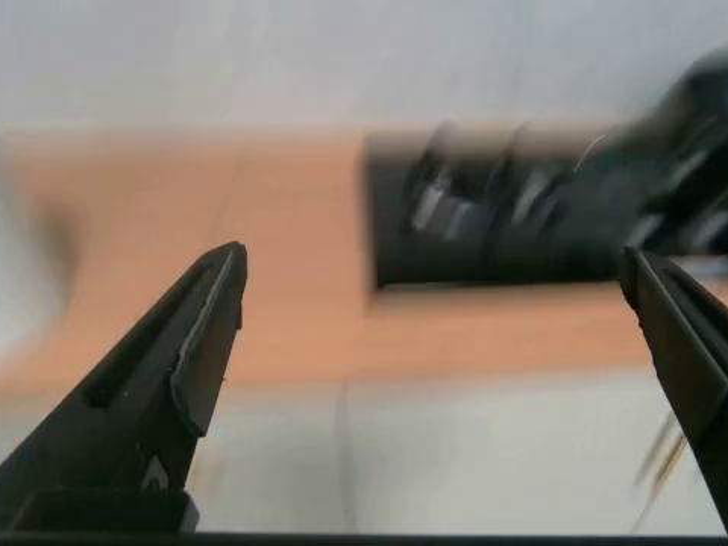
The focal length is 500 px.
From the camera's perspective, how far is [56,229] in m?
0.574

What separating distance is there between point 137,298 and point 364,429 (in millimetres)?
267

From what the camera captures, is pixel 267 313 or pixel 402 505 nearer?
pixel 267 313

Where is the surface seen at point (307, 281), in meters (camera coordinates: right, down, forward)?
(-0.055, 0.008, 0.489)

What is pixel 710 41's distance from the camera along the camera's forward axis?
2.671 ft

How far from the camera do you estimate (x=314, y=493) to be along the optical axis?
63.7 centimetres

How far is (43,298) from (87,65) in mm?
496

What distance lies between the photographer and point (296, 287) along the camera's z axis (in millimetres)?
484

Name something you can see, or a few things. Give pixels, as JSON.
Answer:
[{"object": "hob", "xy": [525, 213]}]

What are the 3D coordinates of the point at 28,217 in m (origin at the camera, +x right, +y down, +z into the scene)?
(-0.323, -0.054, 0.499)

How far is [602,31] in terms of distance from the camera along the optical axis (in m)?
0.800

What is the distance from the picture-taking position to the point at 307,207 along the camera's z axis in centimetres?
58.4

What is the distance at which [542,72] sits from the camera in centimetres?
83.8

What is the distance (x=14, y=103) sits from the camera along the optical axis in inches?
33.45

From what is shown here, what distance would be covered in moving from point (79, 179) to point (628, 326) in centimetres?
68.6

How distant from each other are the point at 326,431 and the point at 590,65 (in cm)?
75.2

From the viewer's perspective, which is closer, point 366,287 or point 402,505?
point 366,287
